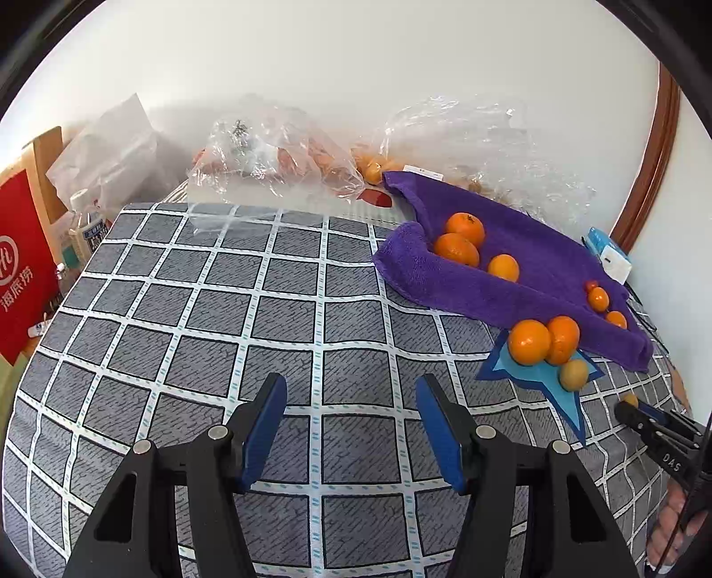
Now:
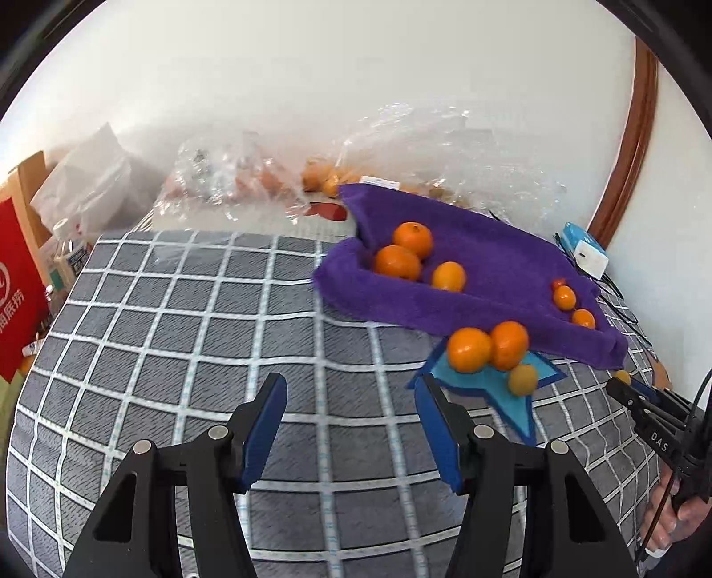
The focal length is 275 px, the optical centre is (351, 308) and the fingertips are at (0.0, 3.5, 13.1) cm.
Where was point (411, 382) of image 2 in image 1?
[479, 373]
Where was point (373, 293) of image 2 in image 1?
[437, 279]
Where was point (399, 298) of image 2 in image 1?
[466, 286]
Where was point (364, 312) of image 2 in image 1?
[426, 299]
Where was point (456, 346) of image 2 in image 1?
[519, 338]
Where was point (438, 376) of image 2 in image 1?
[503, 367]
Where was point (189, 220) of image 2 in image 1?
[229, 194]
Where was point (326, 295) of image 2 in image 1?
[389, 279]
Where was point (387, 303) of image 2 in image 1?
[449, 291]
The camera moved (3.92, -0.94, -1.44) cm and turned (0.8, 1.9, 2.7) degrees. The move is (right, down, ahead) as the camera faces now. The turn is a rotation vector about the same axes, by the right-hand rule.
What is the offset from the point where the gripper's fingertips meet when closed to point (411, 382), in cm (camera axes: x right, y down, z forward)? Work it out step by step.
In image 1: (479, 373)
Lens distortion: too large to triangulate
Depth by eye ≈ 17.7 cm
Right of the camera ≈ 4.0 cm
Down from the camera ≈ 5.0 cm
Offset = (right, down, depth) - fingertips = (4.0, 5.0, 17.7) - (0.0, 3.5, 13.1) = (4.0, 1.5, 4.6) cm
Is that point where the fingertips would close? no
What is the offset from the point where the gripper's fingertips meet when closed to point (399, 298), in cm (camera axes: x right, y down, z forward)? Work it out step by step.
In image 1: (466, 286)
Lens distortion: too large to triangulate
Depth by eye ≈ 19.7 cm
Right of the camera = (x - centre x) × depth / focal length = (399 - 351) × 19.7 / 275 = 3.4 cm
Down from the camera = (y - centre y) × depth / focal length = (298 - 308) × 19.7 / 275 = -0.7 cm
Offset = (right, down, depth) - fingertips = (3.4, -0.7, 19.7) - (0.0, 3.5, 13.1) = (3.4, -4.2, 6.6) cm
Is that point where the fingertips would close? no
